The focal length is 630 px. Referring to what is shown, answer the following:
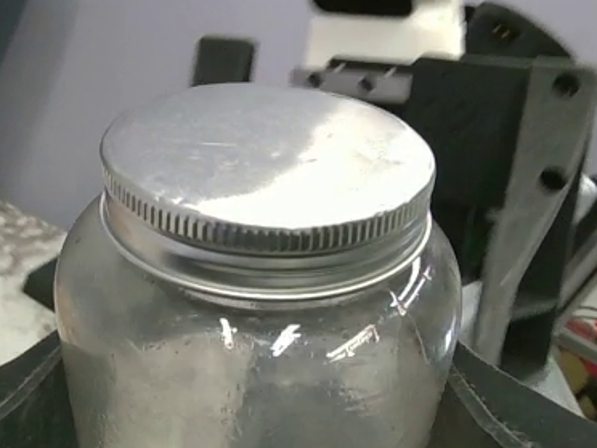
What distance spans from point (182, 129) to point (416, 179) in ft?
0.12

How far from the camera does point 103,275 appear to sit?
92mm

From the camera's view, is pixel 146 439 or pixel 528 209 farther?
pixel 528 209

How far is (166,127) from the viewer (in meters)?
0.10

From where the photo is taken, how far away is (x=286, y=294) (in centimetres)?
8.4

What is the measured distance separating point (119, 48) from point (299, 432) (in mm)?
699

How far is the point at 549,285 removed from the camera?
198 mm

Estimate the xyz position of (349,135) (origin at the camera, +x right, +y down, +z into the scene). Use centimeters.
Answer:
(0.8, -1.5, 10.5)

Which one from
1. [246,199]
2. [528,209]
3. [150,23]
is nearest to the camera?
[246,199]

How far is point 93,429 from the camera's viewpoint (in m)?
0.10

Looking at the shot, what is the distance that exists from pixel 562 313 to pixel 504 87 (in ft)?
2.09

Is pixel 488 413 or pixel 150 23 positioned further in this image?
pixel 150 23

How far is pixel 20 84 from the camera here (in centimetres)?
74.6

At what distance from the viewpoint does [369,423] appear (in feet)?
0.30

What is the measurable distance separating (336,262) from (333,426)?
0.03 meters

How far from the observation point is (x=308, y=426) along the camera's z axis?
9.0 cm

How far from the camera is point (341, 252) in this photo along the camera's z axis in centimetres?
8.3

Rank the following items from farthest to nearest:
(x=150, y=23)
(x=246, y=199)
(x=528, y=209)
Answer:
(x=150, y=23)
(x=528, y=209)
(x=246, y=199)

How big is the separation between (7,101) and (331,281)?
775 mm

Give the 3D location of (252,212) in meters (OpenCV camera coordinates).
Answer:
(-0.006, -0.001, 0.081)

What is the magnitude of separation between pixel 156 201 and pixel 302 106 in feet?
0.14

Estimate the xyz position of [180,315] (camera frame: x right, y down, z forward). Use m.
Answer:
(-0.016, 0.013, 0.086)

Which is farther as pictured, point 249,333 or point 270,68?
point 270,68
